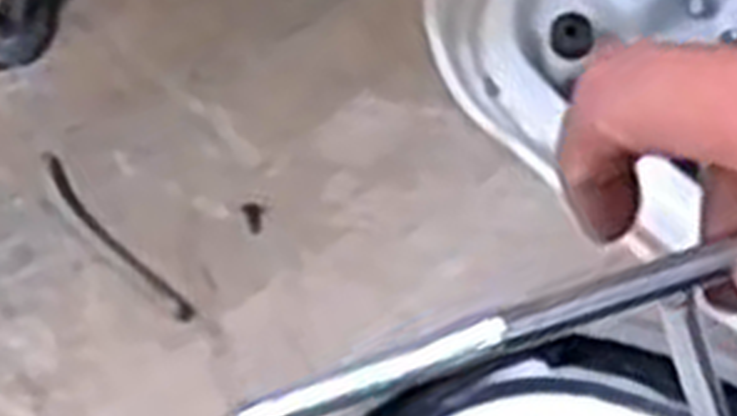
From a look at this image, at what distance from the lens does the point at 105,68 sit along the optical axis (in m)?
0.827

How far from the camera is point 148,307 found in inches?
30.32

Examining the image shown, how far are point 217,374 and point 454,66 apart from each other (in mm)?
167

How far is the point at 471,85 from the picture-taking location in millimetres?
775

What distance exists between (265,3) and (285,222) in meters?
0.116

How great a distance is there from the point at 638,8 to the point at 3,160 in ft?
0.962

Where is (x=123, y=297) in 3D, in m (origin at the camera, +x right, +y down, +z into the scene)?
(-0.105, 0.038, 0.774)

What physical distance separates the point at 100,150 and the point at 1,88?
0.062m

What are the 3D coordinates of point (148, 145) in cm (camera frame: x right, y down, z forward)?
(-9.9, -2.8, 80.5)

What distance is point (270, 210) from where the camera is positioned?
786mm

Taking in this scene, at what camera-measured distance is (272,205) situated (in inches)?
30.99

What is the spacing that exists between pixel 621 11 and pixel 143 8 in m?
0.224

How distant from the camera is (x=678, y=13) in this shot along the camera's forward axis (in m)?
0.793

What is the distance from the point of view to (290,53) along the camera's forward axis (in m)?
0.824

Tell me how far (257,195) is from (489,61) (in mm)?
118

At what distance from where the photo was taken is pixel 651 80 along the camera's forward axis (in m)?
0.310

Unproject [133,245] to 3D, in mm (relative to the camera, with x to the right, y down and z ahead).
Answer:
(-102, 16, 783)

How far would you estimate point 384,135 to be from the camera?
0.798 meters
